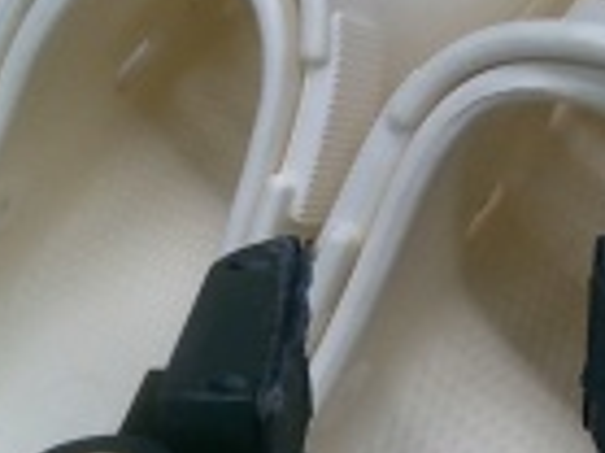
Find the real distance, not the image one, between the spot at pixel [102, 298] and the spot at pixel [293, 311].
A: 33 cm B: 15 cm
=> B: 15 cm
What distance is there between the spot at pixel [546, 58] and the spot at pixel [467, 415]?
A: 8 cm B: 5 cm
=> A: 8 cm
which of the spot at pixel [293, 311] and the spot at pixel [450, 302] does the camera see from farther away
A: the spot at pixel [450, 302] B: the spot at pixel [293, 311]
=> A: the spot at pixel [450, 302]
